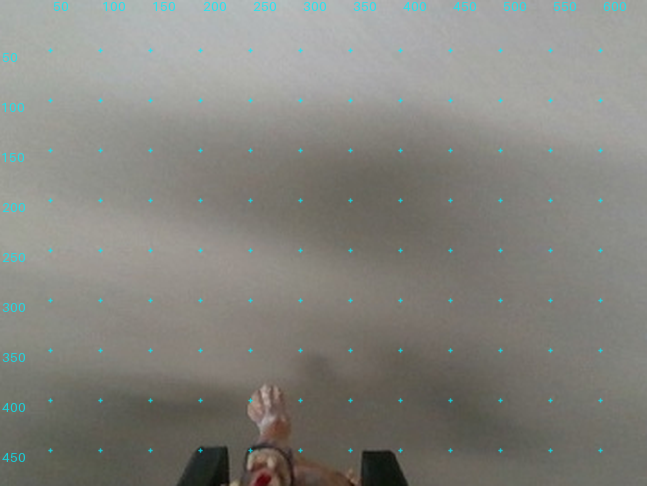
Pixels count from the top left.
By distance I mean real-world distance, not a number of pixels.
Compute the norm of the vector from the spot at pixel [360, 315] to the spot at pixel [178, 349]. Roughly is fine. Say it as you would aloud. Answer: two inches
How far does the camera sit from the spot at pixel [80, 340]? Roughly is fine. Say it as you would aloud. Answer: nine inches
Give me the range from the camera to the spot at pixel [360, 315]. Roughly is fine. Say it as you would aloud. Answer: nine inches
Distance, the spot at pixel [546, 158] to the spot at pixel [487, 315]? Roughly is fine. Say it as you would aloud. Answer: two inches
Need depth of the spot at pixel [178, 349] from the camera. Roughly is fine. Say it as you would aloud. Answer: nine inches
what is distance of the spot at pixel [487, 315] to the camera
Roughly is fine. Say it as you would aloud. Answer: nine inches
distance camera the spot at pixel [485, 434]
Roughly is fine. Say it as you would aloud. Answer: nine inches
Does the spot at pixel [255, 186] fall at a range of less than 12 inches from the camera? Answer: yes
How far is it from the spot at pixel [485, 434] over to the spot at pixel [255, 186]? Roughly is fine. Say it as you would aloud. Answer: four inches
